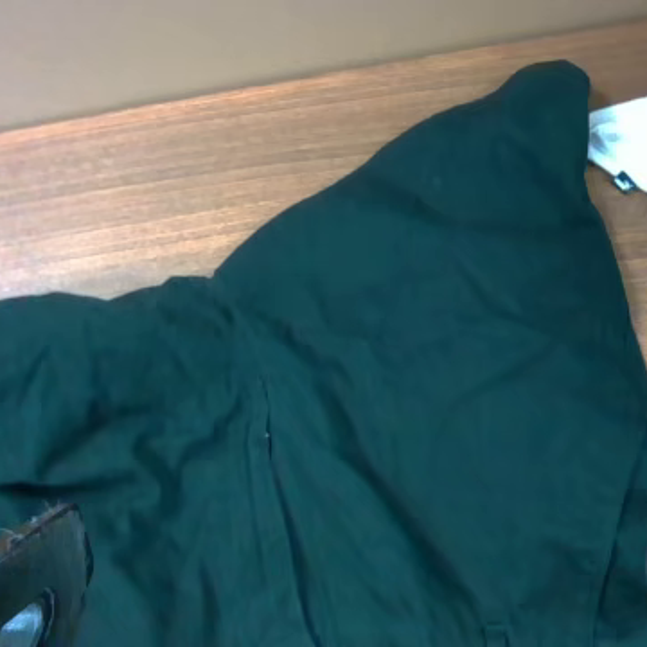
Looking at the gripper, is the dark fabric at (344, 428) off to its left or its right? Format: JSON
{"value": "left"}

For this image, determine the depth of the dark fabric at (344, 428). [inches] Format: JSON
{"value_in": 15.2}

